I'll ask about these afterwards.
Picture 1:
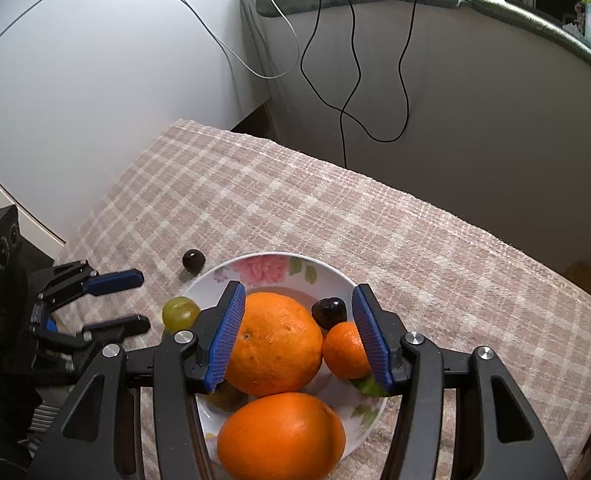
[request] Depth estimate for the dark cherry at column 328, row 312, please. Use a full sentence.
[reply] The camera is separated from the dark cherry at column 328, row 312 by 6.4 inches.
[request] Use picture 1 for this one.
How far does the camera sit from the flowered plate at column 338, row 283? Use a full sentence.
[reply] In camera coordinates, the flowered plate at column 338, row 283 has a depth of 7.2 inches.
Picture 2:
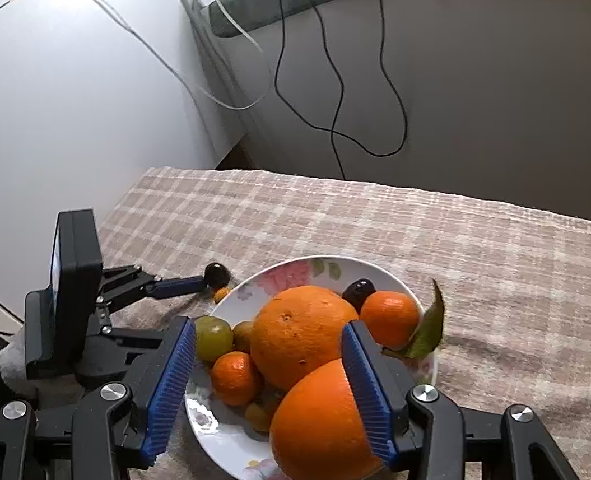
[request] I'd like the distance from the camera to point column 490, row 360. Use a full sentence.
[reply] The camera sees point column 490, row 360 at a depth of 8.1 inches.
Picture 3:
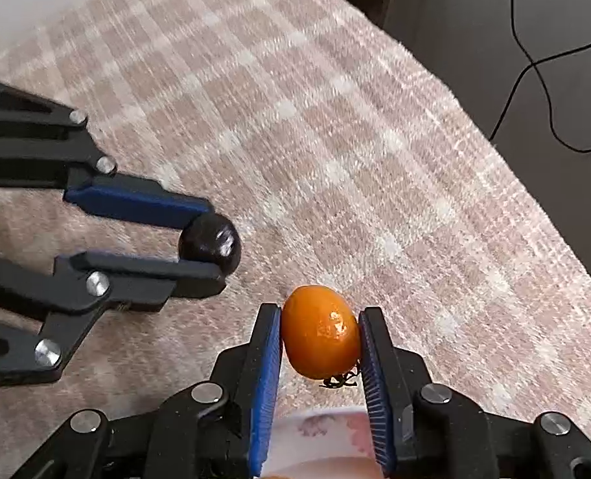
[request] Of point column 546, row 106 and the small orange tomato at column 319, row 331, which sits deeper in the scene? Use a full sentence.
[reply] Seen from the camera, of point column 546, row 106 and the small orange tomato at column 319, row 331 the further one is point column 546, row 106.
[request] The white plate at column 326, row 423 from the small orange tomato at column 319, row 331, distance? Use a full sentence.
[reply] From the white plate at column 326, row 423 to the small orange tomato at column 319, row 331 it is 2.1 inches.
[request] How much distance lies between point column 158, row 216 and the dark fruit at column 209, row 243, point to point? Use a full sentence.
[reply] The distance of point column 158, row 216 from the dark fruit at column 209, row 243 is about 1.0 inches.
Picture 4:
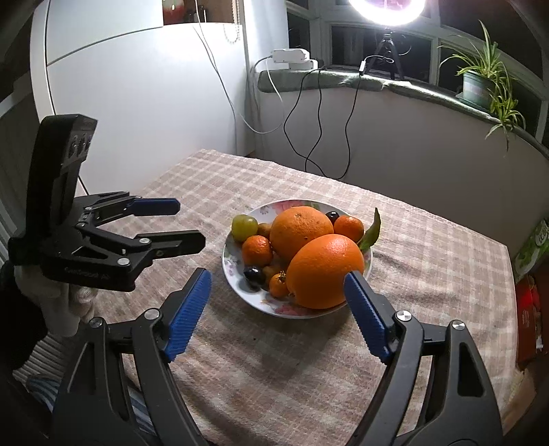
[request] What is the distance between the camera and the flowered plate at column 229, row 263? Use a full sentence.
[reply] The photo places the flowered plate at column 229, row 263 at a depth of 9.2 inches.
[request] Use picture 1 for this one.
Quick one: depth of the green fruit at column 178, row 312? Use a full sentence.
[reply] From the lens, the green fruit at column 178, row 312 is about 6.6 inches away.
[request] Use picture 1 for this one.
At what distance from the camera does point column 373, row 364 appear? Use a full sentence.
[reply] The distance from the camera to point column 373, row 364 is 3.2 inches.
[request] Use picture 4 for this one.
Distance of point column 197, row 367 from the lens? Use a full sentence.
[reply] Point column 197, row 367 lies at roughly 6.4 inches from the camera.
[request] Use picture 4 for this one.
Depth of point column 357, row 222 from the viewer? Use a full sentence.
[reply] Point column 357, row 222 appears at a camera distance of 9.1 inches.
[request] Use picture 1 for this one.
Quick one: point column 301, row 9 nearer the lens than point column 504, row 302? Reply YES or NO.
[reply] NO
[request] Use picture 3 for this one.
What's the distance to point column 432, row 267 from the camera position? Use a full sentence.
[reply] Point column 432, row 267 appears at a camera distance of 7.5 inches.
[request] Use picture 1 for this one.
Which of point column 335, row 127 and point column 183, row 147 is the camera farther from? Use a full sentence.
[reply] Between point column 335, row 127 and point column 183, row 147, the object deeper in the scene is point column 335, row 127.
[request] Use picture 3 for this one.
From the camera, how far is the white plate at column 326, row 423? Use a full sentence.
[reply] The white plate at column 326, row 423 lies at roughly 5.4 inches from the camera.
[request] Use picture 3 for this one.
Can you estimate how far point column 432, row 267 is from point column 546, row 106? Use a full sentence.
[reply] The distance of point column 546, row 106 from point column 432, row 267 is about 14.5 inches.
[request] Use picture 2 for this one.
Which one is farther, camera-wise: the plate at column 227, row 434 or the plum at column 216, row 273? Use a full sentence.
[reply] Between the plate at column 227, row 434 and the plum at column 216, row 273, the object deeper in the scene is the plum.
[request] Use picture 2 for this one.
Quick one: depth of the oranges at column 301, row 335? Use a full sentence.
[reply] The estimated depth of the oranges at column 301, row 335 from the camera is 7.7 inches.
